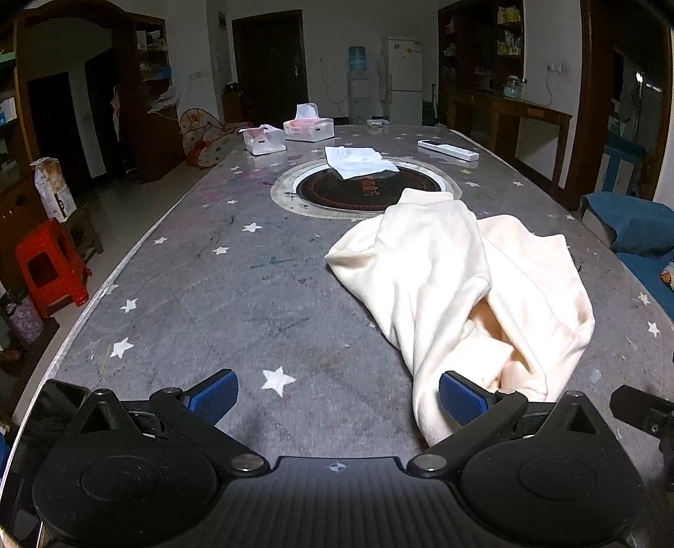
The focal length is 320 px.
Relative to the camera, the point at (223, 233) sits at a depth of 15 inches.
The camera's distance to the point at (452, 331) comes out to 7 inches.
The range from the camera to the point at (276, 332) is 10 inches.
